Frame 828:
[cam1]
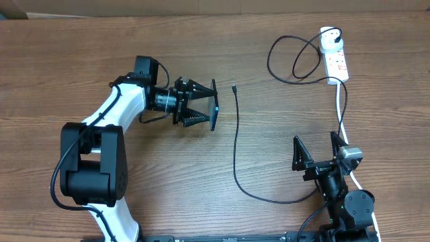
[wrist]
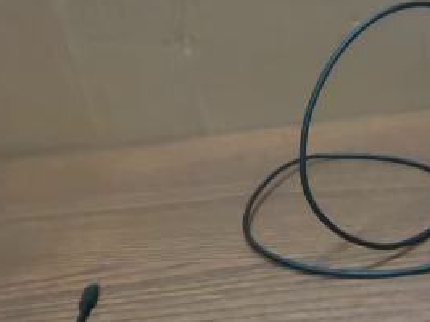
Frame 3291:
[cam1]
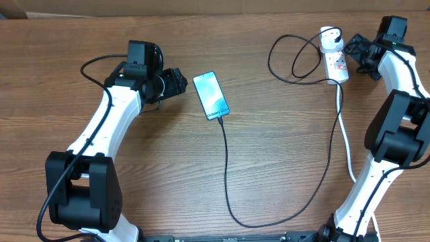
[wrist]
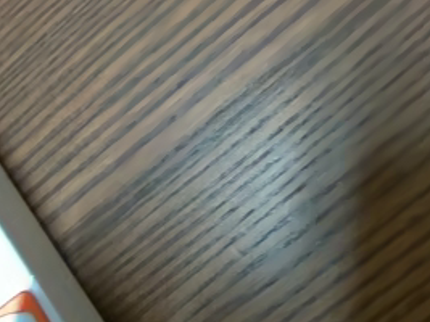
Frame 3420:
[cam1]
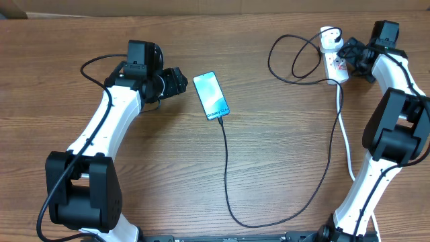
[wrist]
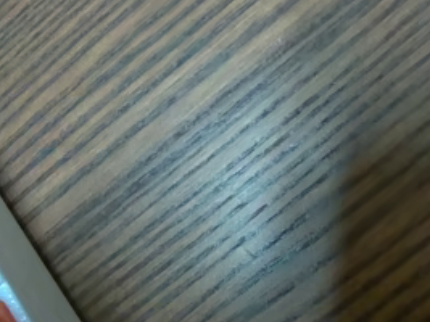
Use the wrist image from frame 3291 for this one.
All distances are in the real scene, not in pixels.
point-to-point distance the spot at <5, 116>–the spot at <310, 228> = 94 mm.
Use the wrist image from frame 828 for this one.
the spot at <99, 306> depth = 403 mm.
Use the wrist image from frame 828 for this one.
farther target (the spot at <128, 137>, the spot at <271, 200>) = The spot at <128, 137>.
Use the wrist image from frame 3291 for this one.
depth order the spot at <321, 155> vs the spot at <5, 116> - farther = The spot at <5, 116>.
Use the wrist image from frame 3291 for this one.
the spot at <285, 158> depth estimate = 134 mm.
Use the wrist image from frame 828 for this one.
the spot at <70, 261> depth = 467 mm.
